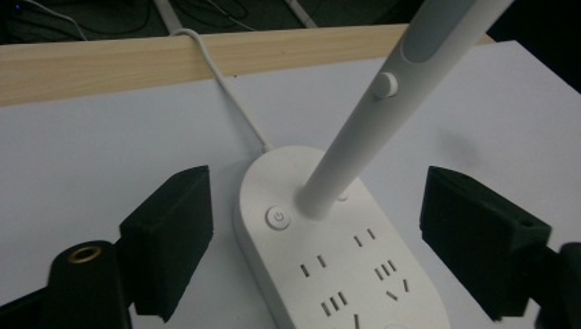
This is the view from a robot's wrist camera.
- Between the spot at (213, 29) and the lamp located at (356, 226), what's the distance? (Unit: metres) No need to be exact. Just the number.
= 1.53
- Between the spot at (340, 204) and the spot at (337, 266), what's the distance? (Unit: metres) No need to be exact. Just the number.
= 0.04
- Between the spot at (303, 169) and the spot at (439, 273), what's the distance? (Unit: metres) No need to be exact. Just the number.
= 0.14
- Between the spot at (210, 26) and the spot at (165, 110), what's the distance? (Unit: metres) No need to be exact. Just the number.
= 1.42
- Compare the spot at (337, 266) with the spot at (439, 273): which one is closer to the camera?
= spot at (337, 266)
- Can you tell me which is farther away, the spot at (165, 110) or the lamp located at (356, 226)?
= spot at (165, 110)
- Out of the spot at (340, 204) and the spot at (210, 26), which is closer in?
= spot at (340, 204)
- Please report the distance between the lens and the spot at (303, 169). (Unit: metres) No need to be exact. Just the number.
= 0.22
